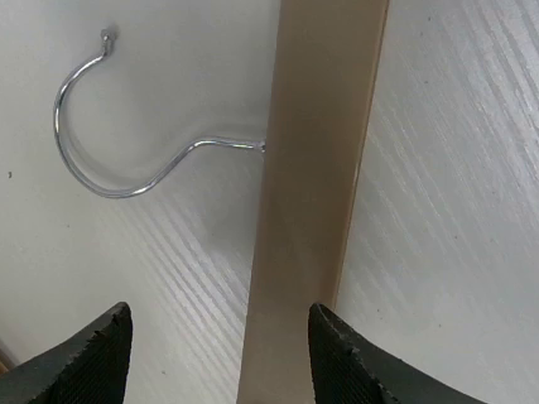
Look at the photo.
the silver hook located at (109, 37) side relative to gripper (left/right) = left
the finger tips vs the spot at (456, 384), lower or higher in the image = higher
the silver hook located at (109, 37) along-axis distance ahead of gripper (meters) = 0.074
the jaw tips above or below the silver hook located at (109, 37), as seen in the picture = below
